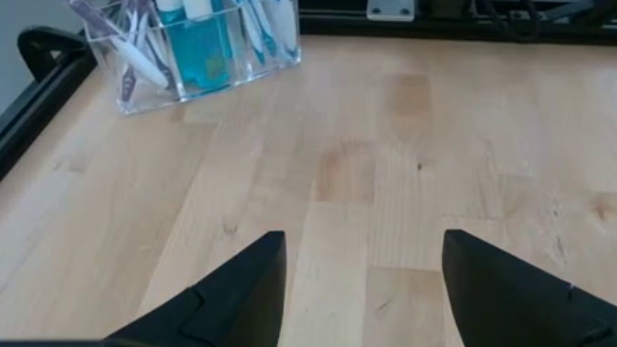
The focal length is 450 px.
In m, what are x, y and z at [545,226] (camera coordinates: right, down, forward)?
(0.164, 0.037, 0.305)

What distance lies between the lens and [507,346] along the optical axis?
76 millimetres

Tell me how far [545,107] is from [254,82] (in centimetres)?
26.7

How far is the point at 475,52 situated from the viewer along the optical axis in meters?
0.452

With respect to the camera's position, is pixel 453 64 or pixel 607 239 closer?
pixel 607 239

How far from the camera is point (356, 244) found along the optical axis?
0.306 metres

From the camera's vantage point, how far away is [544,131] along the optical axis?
0.369m

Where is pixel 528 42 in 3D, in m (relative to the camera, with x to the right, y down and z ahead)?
(0.228, -0.136, 0.454)

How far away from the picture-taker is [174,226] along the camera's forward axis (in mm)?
325

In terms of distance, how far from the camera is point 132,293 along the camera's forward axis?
292 millimetres

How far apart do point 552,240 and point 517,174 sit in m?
0.061

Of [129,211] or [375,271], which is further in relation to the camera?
[129,211]

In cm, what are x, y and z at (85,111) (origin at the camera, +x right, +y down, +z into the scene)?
(-20.7, -5.7, 42.1)

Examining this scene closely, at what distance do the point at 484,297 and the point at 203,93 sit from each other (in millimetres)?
378

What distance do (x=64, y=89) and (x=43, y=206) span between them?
139 mm

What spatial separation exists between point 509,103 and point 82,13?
37.0cm

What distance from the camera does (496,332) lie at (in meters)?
0.079

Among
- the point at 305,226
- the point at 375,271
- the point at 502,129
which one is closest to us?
the point at 375,271

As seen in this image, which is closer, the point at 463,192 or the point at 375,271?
the point at 375,271

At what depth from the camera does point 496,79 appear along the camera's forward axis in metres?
0.419

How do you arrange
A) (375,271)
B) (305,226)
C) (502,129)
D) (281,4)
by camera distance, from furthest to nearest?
(281,4) > (502,129) > (305,226) > (375,271)

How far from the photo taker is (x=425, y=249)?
30.1 centimetres
